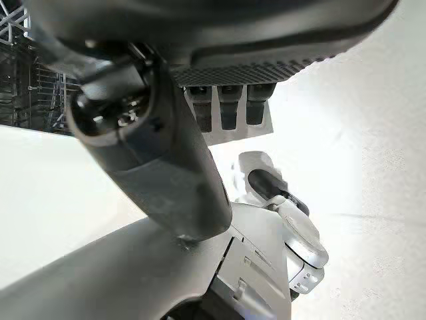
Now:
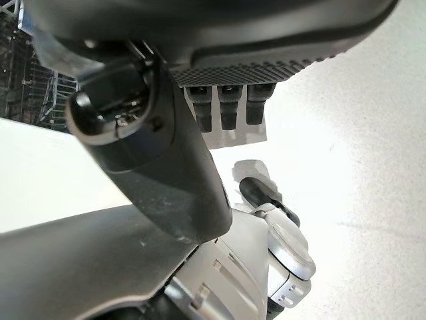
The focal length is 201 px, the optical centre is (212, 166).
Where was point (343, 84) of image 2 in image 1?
[348, 71]
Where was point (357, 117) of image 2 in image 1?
[363, 104]
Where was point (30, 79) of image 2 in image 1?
[36, 84]
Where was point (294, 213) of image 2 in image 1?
[303, 203]
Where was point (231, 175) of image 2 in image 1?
[238, 167]
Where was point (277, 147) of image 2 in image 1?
[284, 138]
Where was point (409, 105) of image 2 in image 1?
[414, 89]
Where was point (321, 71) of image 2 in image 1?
hidden
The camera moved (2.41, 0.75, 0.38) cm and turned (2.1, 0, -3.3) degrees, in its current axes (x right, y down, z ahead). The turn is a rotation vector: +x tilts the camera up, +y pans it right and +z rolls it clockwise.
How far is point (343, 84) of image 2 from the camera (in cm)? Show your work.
Same point in image 1: (348, 71)
Lens distortion: small
Corrected for the turn = (348, 71) rotated by (-2.1, 0, 3.3) degrees = (351, 88)
Parallax in x = 351 - 343 = 8 px, too small to triangulate
Depth ≈ 54.8 cm
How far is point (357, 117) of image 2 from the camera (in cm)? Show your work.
Same point in image 1: (363, 104)
Lens distortion: small
Corrected for the turn = (363, 104) rotated by (-2.1, 0, 3.3) degrees = (365, 121)
Parallax in x = 365 - 357 = 8 px, too small to triangulate
Depth ≈ 53.2 cm
